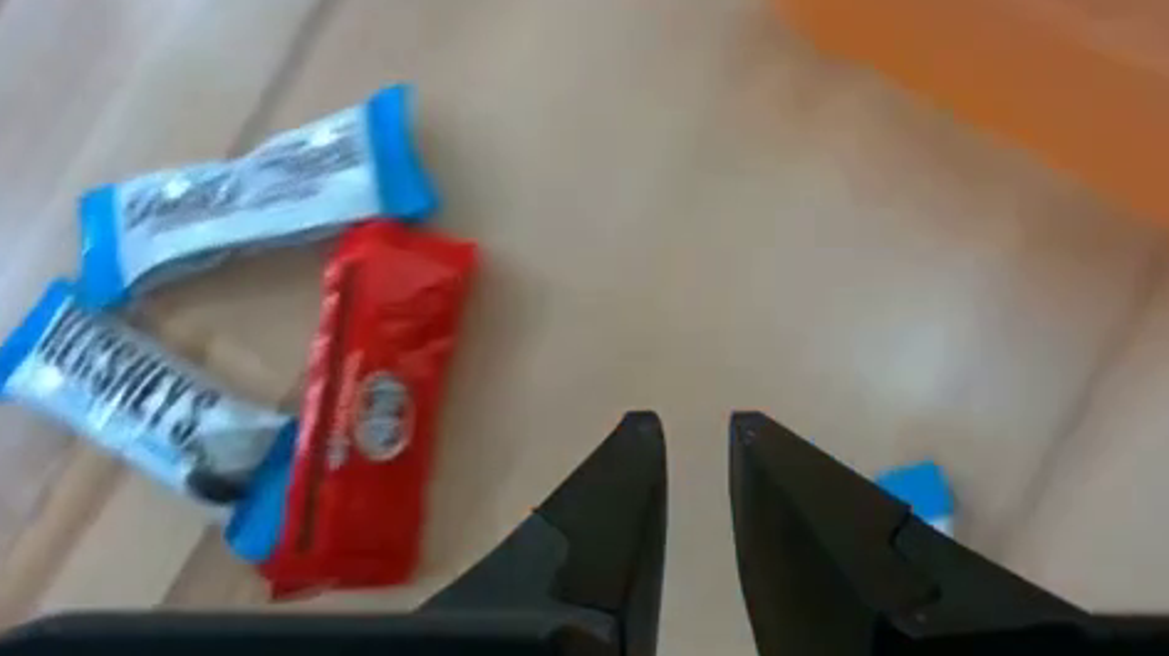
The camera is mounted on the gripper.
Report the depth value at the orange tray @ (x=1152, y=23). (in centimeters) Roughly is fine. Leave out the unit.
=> 19
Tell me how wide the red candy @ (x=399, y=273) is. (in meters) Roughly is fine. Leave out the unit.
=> 0.03
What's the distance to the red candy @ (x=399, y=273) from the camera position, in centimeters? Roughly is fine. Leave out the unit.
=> 19
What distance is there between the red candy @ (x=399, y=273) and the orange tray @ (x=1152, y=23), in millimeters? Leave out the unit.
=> 186
